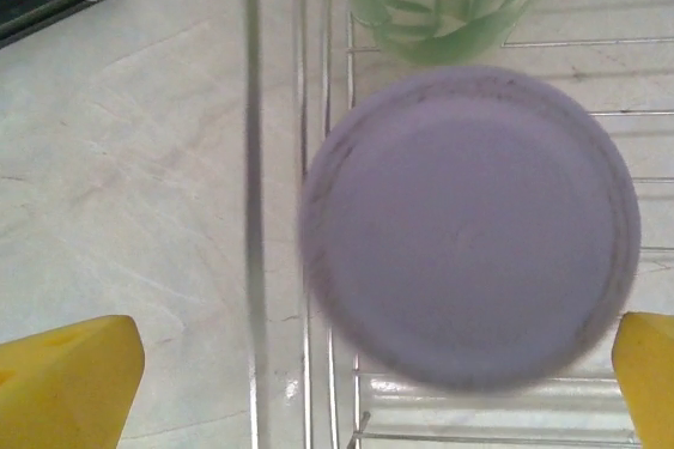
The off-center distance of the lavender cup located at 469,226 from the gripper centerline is 0.6 in to the right.
